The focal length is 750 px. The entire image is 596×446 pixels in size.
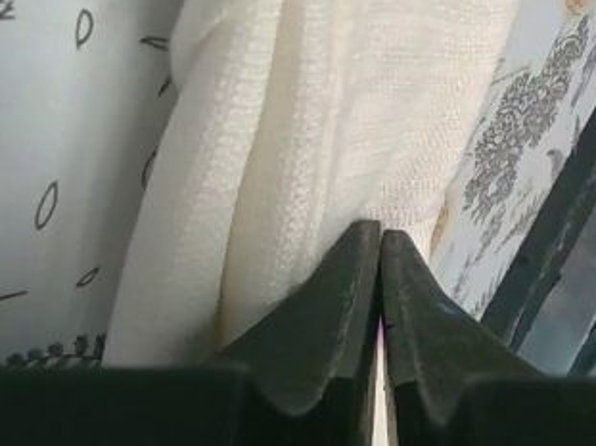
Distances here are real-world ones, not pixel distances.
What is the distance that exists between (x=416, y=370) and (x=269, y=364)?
0.052 feet

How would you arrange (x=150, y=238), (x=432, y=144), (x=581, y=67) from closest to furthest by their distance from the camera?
(x=150, y=238), (x=432, y=144), (x=581, y=67)

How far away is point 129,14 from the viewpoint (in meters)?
0.086

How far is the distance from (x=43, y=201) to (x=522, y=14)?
0.468 ft

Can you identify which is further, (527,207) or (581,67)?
(527,207)

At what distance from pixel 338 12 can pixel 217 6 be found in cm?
2.2

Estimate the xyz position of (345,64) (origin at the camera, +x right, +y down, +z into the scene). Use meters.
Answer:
(0.007, -0.024, 0.111)

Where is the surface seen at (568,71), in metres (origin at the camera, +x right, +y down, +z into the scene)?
(0.095, -0.053, 0.252)

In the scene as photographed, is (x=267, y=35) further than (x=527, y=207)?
No

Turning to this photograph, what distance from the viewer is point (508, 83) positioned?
0.672 feet

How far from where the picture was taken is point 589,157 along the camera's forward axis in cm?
35.4

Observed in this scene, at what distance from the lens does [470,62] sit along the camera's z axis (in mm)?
145

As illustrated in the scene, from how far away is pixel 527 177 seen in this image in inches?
10.56

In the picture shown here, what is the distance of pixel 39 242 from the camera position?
9.2cm

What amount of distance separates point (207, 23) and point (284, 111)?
0.65 inches

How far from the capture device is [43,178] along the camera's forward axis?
0.088 m

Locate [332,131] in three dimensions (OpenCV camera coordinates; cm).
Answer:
(0.5, -1.4, 11.1)

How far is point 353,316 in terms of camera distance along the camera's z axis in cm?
9.7

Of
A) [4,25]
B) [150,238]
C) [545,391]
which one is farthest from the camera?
[150,238]

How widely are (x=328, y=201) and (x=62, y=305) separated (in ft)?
0.133

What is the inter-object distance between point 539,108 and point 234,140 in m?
0.172

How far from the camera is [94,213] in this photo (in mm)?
97

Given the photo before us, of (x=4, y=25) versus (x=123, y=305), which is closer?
(x=4, y=25)
